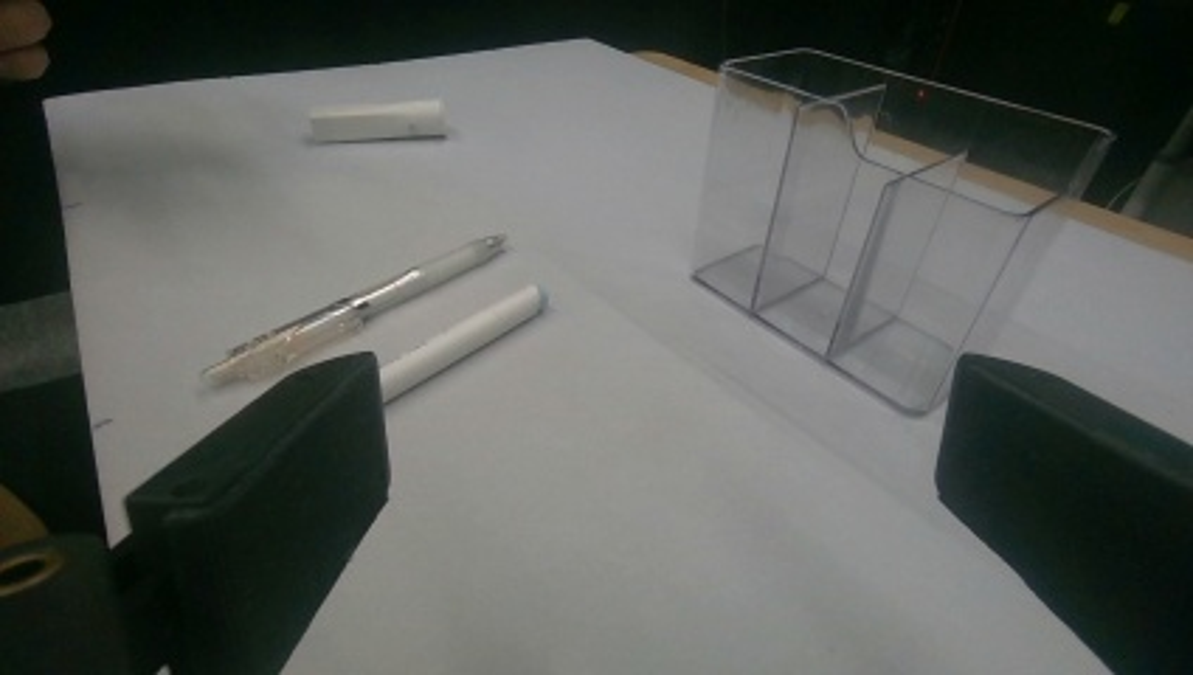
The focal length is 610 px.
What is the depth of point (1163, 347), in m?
0.283
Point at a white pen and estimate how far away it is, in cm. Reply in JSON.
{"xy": [260, 358], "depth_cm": 23.2}
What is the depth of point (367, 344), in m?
0.250
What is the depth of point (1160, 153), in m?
1.308
